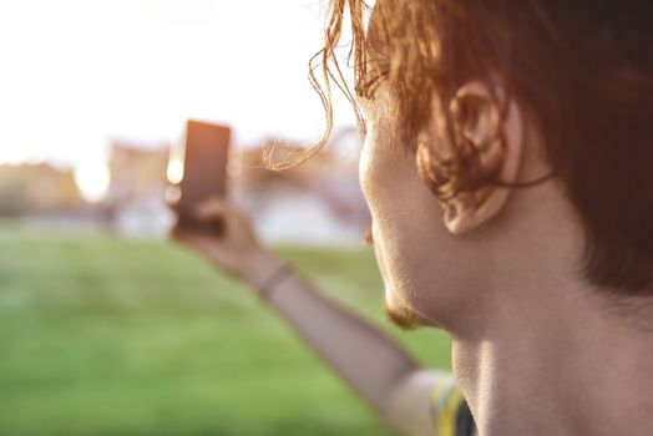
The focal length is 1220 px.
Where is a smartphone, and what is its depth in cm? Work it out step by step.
Pixel: (202, 172)
Edge pixels: (195, 229), (209, 123)
Apparent span = √((209 - 195)² + (229 - 123)²) = 107 px
Actual span ≈ 14.6 cm
Distance = focal length · actual span / apparent span = 1220 · 14.6 / 107 = 166.5 cm
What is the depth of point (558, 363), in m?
0.957
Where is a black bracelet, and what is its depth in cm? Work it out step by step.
Pixel: (273, 282)
Edge pixels: (261, 298), (287, 263)
Apparent span = √((287 - 261)² + (298 - 263)²) = 44 px
Actual span ≈ 5.6 cm
Distance = focal length · actual span / apparent span = 1220 · 5.6 / 44 = 155.3 cm
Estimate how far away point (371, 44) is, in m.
1.008
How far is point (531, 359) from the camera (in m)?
0.965
